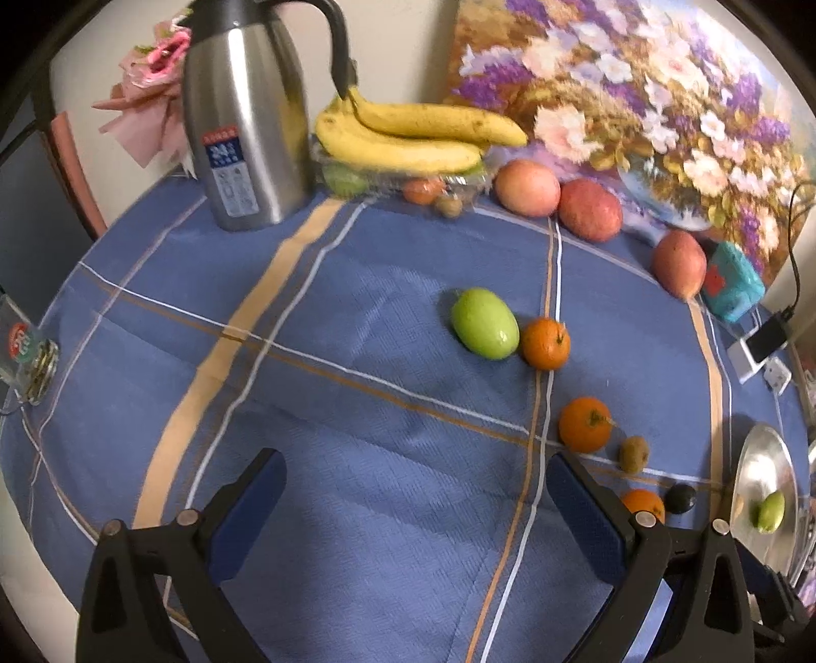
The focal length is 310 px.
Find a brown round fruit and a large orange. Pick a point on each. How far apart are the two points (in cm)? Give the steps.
Brown round fruit: at (590, 210), depth ≈ 26.7 cm
Large orange: at (545, 339), depth ≈ 19.7 cm
Gap in the image plane ≈ 17.6 cm
Depth gap = 26.7 - 19.7 = 7.0 cm
Distance = √(gap in the image plane² + depth gap²) = √(17.6² + 7.0²) = 18.9 cm
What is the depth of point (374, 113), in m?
0.25
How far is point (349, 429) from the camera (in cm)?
18.3
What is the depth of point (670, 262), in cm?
25.1
